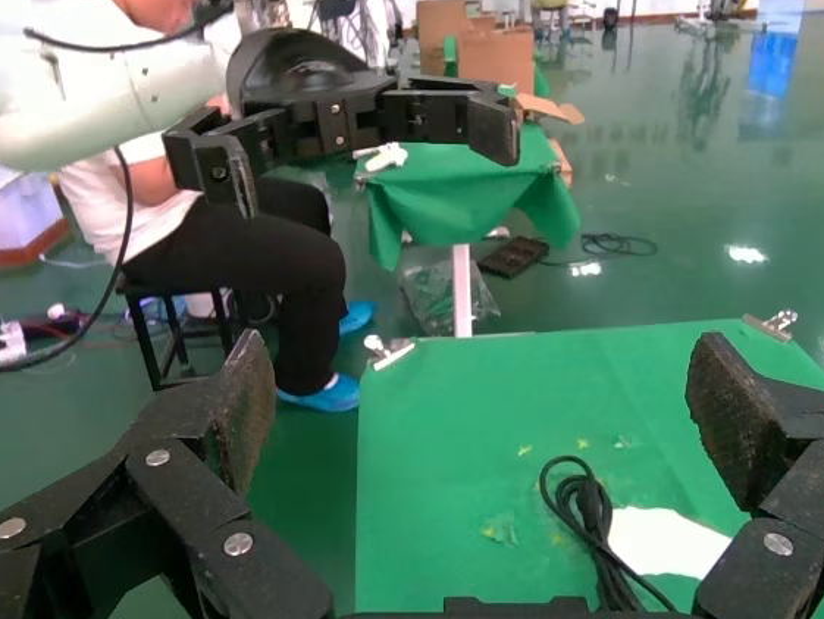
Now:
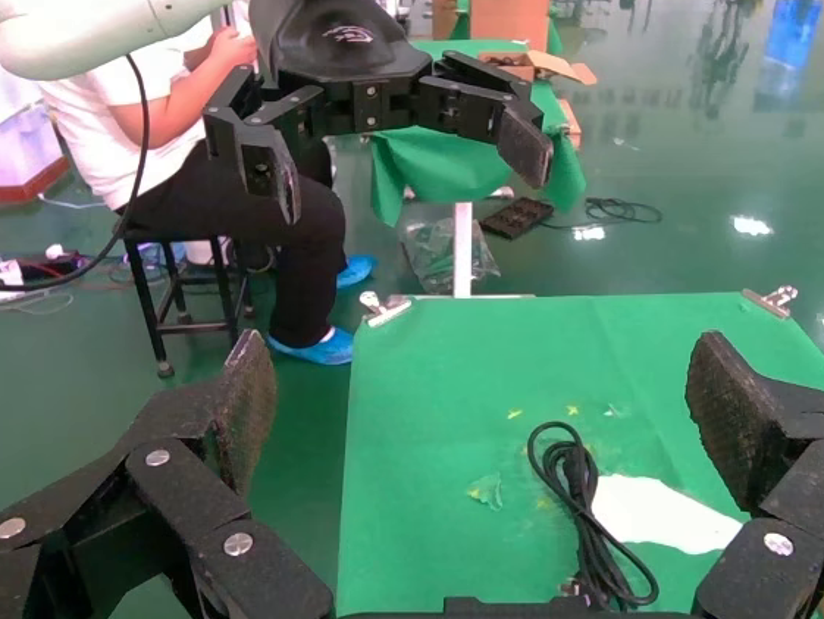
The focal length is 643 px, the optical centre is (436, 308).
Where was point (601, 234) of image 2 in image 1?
[598, 269]
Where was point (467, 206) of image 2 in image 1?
[465, 248]
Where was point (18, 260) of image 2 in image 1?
[20, 322]
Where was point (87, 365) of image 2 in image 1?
[90, 423]
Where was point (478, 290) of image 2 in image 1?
[479, 330]
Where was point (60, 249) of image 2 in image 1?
[62, 308]
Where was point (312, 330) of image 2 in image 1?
[315, 376]
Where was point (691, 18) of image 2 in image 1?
[671, 56]
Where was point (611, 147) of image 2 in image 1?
[603, 184]
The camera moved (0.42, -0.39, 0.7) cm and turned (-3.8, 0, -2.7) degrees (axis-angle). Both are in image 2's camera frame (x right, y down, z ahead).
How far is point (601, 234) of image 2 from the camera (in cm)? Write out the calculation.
In image 1: (598, 269)
Lens distortion: small
With the camera's turn undone = (598, 269) rotated by (3.8, 0, 2.7) degrees = (602, 234)
Parallax in x = 602 - 601 = 1 px, too small to triangulate
Depth ≈ 247.5 cm
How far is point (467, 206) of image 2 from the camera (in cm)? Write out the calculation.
In image 1: (465, 248)
Lens distortion: small
With the camera's turn undone = (465, 248) rotated by (3.8, 0, 2.7) degrees = (469, 206)
Parallax in x = 469 - 467 = 2 px, too small to triangulate
Depth ≈ 198.5 cm
